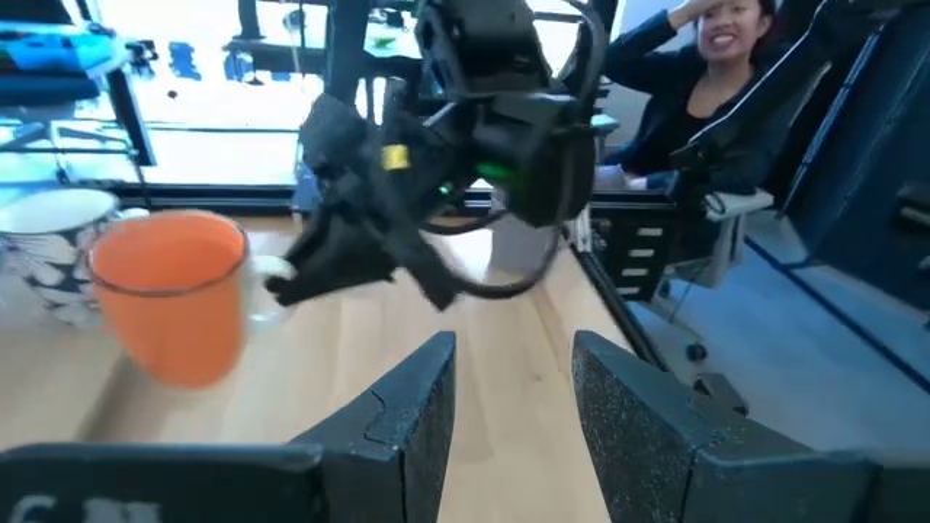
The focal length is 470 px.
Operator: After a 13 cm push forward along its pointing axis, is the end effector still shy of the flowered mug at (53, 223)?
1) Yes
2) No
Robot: 1)
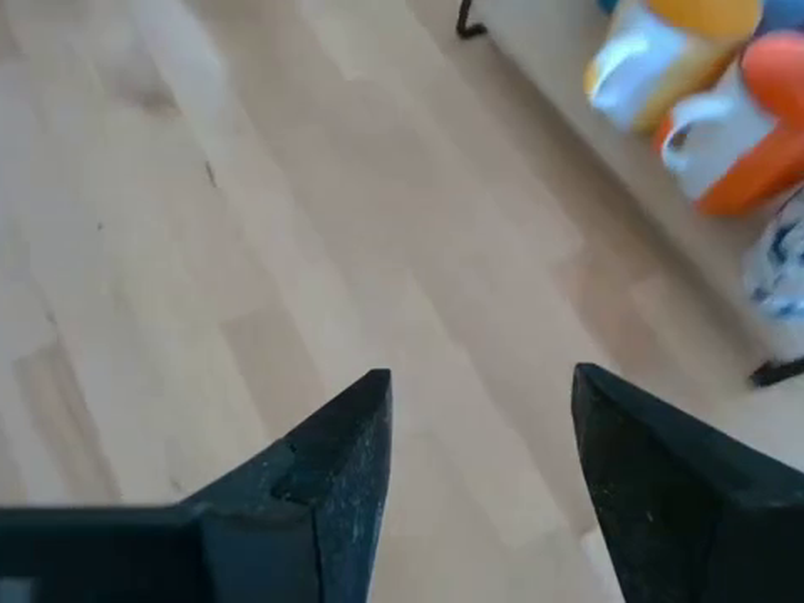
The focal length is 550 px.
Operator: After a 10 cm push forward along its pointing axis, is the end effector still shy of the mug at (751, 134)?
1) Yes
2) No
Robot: 1)
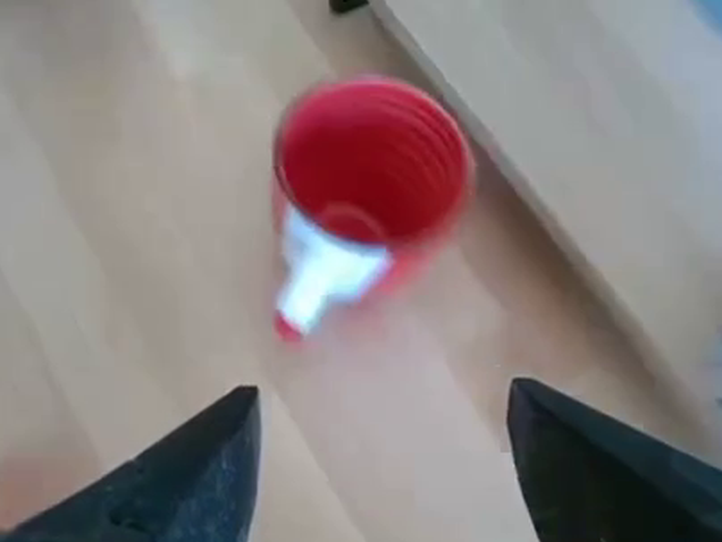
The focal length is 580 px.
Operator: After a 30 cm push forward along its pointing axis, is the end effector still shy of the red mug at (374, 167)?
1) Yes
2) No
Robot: 2)
